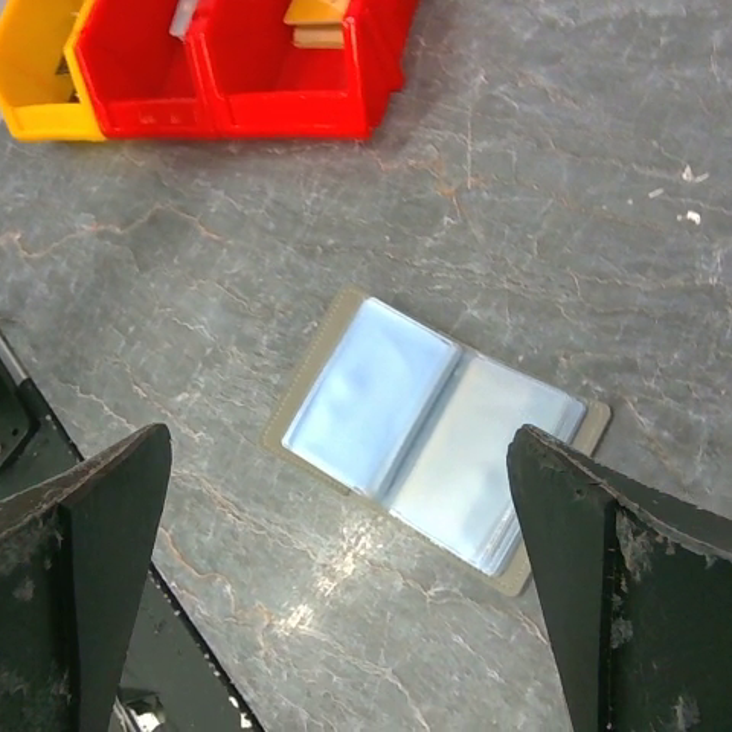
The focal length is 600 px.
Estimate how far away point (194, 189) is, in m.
0.459
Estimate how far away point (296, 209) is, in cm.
41.1
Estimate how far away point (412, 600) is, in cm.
30.5
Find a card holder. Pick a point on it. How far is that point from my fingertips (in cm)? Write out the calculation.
Where the fingertips would meet: at (336, 438), depth ≈ 14.9 cm
Card holder: at (400, 415), depth ≈ 32.1 cm
Ahead = object depth - fingertip depth = 32.1 - 14.9 = 17.2 cm
Right of the fingertips ≈ 3.2 cm
Down from the fingertips ≈ 0.8 cm
Total distance = √(ahead² + right² + down²) = √(17.2² + 3.2² + 0.8²) = 17.5 cm
